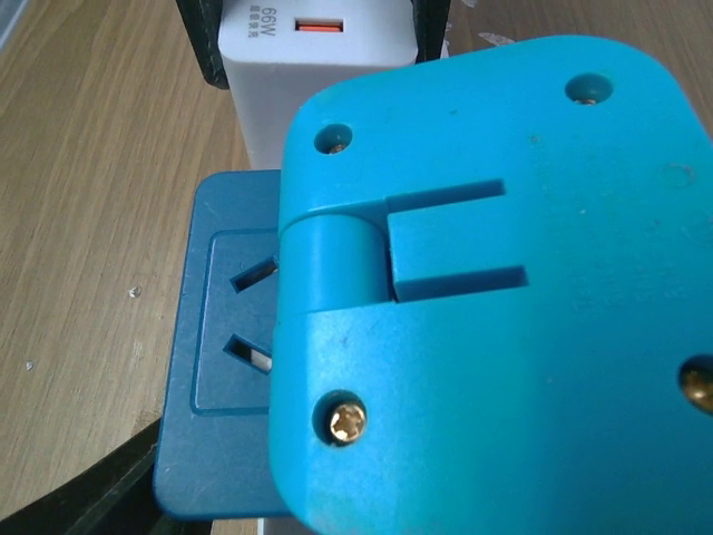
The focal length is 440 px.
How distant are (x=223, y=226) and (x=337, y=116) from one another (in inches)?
1.13

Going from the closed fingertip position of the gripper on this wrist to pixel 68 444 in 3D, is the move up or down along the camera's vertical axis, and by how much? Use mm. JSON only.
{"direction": "down", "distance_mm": 26}

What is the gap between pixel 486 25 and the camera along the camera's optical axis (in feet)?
0.786

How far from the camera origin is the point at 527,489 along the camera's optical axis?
0.041 m

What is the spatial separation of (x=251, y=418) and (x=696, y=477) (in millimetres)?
52

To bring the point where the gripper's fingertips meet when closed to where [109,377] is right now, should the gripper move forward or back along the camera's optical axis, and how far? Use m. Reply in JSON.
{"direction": "forward", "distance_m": 0.059}

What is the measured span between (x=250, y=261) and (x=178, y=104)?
175 mm

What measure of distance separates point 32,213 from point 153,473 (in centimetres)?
17.4

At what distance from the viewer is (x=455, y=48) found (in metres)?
0.231

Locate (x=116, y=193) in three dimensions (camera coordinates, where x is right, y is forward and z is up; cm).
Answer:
(-10.6, 19.0, 3.3)

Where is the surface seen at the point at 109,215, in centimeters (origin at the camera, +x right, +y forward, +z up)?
(-10.6, 18.5, 2.3)

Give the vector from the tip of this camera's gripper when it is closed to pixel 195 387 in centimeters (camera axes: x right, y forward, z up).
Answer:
(-2.5, -3.0, 1.5)

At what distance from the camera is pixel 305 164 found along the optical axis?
6.3 cm

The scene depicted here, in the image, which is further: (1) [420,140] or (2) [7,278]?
(2) [7,278]

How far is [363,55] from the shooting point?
4.25 inches

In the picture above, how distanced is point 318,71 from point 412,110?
0.055 meters

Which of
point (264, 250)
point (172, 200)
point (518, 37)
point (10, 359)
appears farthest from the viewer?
point (518, 37)

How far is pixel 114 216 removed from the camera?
184 mm

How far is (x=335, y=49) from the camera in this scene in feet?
0.354

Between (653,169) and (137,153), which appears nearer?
(653,169)

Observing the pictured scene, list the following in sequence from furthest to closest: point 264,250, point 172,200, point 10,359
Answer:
1. point 172,200
2. point 10,359
3. point 264,250

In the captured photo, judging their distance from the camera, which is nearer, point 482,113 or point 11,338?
point 482,113

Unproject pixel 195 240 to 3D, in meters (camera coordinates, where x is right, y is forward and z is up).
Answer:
(-0.029, 0.077, 0.005)

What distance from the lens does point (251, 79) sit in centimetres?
10.9

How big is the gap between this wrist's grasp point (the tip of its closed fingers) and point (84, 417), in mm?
110

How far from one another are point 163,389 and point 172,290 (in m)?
0.038

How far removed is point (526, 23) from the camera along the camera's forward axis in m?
0.240
